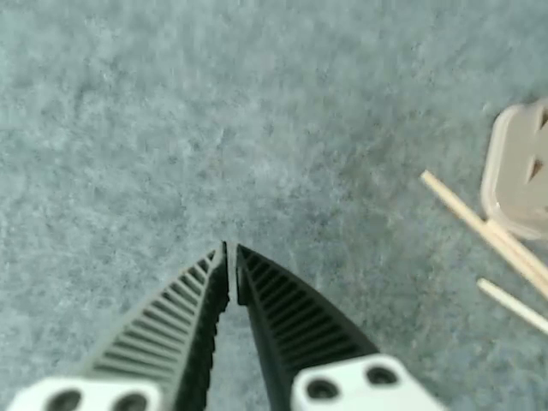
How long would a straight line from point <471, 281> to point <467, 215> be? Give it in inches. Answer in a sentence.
In the real scene, point <471, 281> and point <467, 215> are separated by 1.1 inches, point to point.
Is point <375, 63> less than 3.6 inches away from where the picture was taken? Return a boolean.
False
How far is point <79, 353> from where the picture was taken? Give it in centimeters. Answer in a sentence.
Along the camera's viewing axis, point <79, 353> is 14.4 centimeters out.
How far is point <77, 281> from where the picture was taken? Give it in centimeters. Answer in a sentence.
The camera is separated from point <77, 281> by 14.6 centimeters.
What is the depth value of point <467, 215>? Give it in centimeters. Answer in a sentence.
From the viewpoint of this photo, point <467, 215> is 17.4 centimeters away.
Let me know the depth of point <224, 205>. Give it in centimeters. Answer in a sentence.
The depth of point <224, 205> is 15.7 centimeters.
